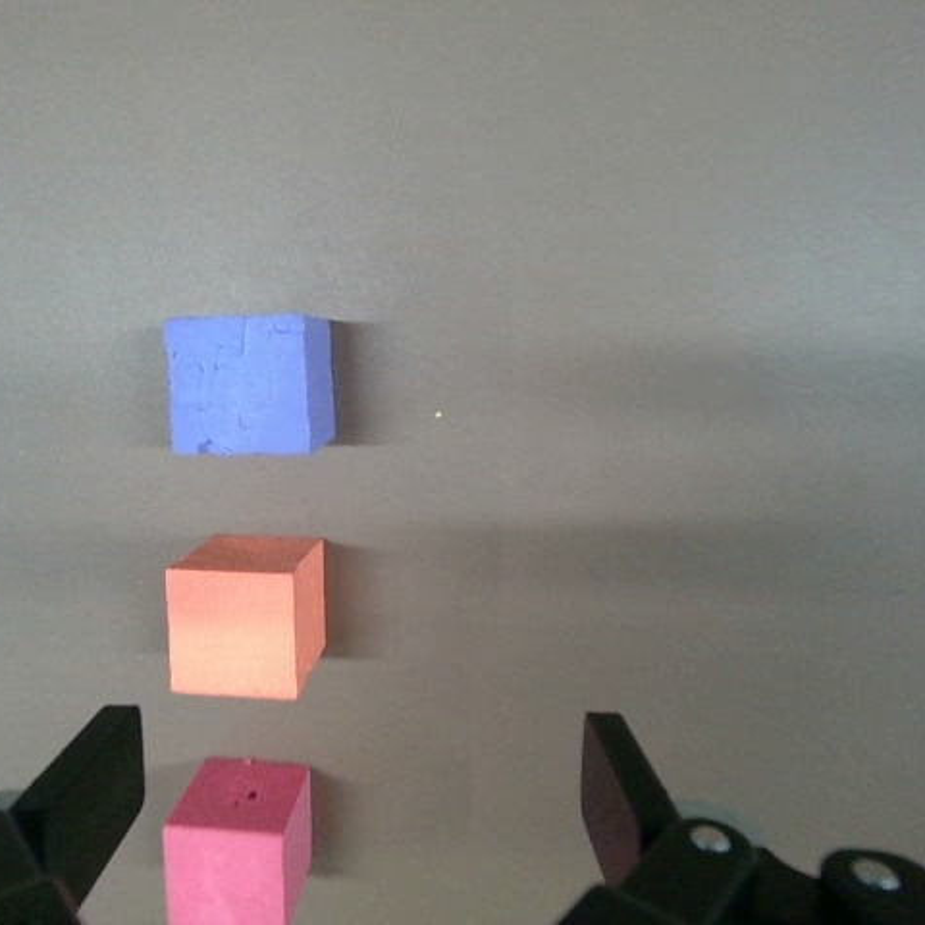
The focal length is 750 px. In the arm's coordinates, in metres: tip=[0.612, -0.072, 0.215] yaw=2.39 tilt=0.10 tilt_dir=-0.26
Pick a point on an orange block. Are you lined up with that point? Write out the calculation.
Orange block: at (243, 598)
Where the gripper would land: (428, 533)
Offset right in the picture ≈ -0.078 m
Offset up in the picture ≈ -0.016 m
Picture right, in the arm's axes = (cos(yaw), sin(yaw)) = (cos(2.39), sin(2.39)) = (-0.731, 0.683)
Picture up, in the arm's axes = (-sin(yaw), cos(yaw)) = (-0.683, -0.731)
Move = offset right · picture right + offset up · picture up = -0.078 · (-0.731, 0.683) + (-0.016) · (-0.683, -0.731) = (0.068, -0.042) m
New position = tip + move = (0.612, -0.072) + (0.068, -0.042) = (0.680, -0.114) m
Distance to move = √(0.068² + (-0.042)²) = 0.080 m
Lined up (within 0.02 m)? 0.080 ≥ 0.02, so no
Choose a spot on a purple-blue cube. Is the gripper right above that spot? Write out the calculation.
Purple-blue cube: at (247, 374)
Where the gripper would land: (428, 533)
Offset right in the picture ≈ -0.072 m
Offset up in the picture ≈ 0.082 m
Picture right, in the arm's axes = (cos(yaw), sin(yaw)) = (cos(2.39), sin(2.39)) = (-0.731, 0.683)
Picture up, in the arm's axes = (-sin(yaw), cos(yaw)) = (-0.683, -0.731)
Move = offset right · picture right + offset up · picture up = -0.072 · (-0.731, 0.683) + 0.082 · (-0.683, -0.731) = (-0.003, -0.109) m
New position = tip + move = (0.612, -0.072) + (-0.003, -0.109) = (0.609, -0.181) m
Distance to move = √((-0.003)² + (-0.109)²) = 0.109 m
Lined up (within 0.02 m)? 0.109 ≥ 0.02, so no
